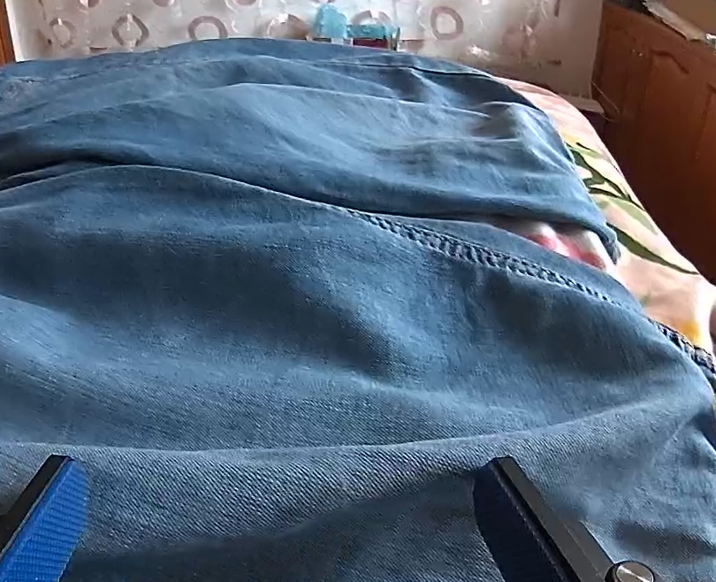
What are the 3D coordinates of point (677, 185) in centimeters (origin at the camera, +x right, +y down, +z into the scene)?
(91.7, -30.9, 140.1)

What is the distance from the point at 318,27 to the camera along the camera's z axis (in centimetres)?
186.7

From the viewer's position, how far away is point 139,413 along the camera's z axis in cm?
16.1

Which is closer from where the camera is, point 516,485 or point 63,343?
point 516,485

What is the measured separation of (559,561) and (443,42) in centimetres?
206.2

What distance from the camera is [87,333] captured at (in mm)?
188

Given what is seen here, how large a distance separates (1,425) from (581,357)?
20.3cm

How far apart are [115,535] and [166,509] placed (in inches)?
0.58

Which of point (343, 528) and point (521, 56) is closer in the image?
point (343, 528)

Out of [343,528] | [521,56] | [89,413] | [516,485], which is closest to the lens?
[516,485]

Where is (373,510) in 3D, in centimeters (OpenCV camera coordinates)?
(0.5, 5.5, 13.4)

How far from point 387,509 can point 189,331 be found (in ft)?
0.33

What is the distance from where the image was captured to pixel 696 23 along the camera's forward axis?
4.184ft

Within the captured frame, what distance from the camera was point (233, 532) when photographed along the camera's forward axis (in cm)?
12.4

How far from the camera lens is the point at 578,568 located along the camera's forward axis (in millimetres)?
79

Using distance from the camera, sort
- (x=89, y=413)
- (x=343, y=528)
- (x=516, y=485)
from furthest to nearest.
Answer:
(x=89, y=413)
(x=343, y=528)
(x=516, y=485)

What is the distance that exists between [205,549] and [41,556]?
0.157ft

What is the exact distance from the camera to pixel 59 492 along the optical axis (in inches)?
3.72

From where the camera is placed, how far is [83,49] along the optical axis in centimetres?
193.4

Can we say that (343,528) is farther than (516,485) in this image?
Yes

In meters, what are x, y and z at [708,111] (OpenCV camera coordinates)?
(0.928, -0.475, 1.213)

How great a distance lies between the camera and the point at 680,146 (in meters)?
1.37

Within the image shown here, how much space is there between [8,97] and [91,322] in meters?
0.35
